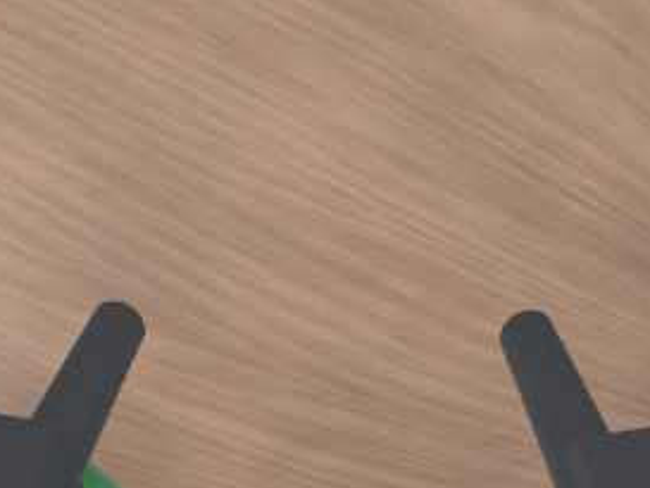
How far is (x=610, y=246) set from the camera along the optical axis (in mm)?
166

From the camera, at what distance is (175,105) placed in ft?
0.46

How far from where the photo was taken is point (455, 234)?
6.40 inches

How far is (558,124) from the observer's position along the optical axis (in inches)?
5.55

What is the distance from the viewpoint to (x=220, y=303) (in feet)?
0.59

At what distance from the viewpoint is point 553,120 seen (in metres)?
0.14

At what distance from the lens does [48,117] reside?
14.1 cm
